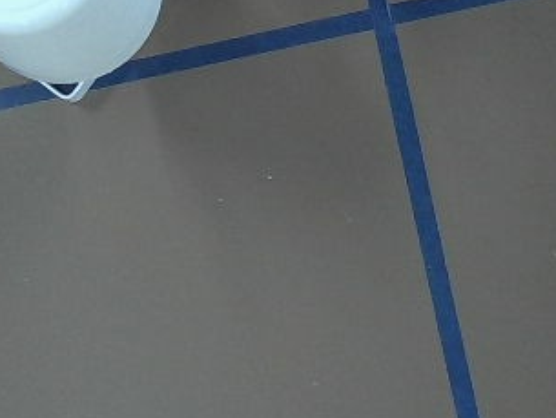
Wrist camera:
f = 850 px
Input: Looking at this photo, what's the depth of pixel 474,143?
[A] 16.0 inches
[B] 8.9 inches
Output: A
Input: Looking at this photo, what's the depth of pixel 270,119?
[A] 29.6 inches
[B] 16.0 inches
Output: B
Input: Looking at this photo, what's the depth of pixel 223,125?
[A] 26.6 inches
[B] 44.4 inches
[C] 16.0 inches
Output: C
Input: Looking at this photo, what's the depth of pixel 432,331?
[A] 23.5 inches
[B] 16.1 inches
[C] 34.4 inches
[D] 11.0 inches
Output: B
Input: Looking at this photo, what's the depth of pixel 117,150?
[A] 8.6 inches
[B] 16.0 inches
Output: B
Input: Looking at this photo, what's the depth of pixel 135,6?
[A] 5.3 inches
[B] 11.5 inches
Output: B
